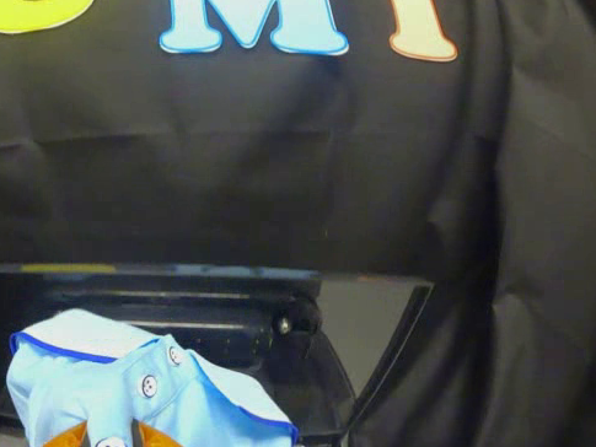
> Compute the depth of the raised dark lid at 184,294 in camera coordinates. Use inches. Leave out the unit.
10
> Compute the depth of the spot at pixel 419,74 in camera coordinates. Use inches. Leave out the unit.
31
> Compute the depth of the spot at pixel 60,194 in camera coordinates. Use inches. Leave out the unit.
28
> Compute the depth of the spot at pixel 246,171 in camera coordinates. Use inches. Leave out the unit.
30
